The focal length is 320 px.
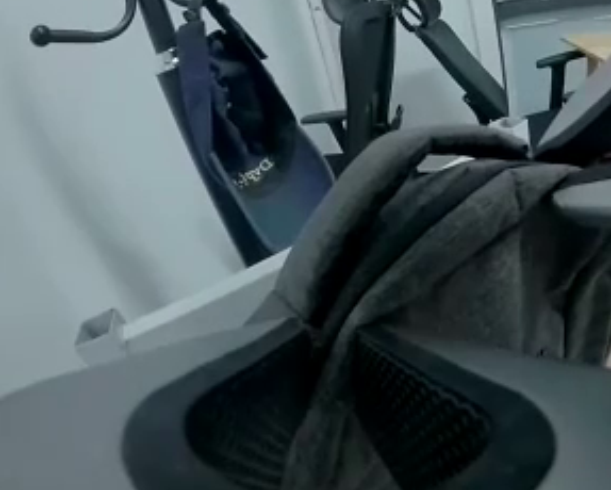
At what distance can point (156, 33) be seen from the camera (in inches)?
12.04

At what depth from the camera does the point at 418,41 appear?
1318 millimetres

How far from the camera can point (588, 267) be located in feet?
0.461

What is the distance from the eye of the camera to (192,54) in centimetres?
29.7

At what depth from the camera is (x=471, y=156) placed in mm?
134

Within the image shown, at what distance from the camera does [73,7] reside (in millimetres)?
717

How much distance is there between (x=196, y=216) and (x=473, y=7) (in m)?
1.562

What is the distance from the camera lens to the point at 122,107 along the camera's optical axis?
0.955m

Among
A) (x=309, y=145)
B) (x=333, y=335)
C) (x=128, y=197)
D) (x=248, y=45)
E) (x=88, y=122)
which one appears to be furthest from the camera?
(x=128, y=197)

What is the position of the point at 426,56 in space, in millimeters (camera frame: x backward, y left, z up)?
(-1354, -616, 930)

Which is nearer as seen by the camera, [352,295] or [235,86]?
[352,295]

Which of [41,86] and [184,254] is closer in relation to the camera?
[41,86]

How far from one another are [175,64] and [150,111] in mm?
888

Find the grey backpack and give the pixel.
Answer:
(501, 246)

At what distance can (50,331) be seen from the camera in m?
0.862

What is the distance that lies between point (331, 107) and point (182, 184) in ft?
2.830

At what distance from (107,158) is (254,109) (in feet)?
2.670

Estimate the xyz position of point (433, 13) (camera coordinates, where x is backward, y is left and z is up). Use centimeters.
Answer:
(-85.7, -44.1, 77.6)
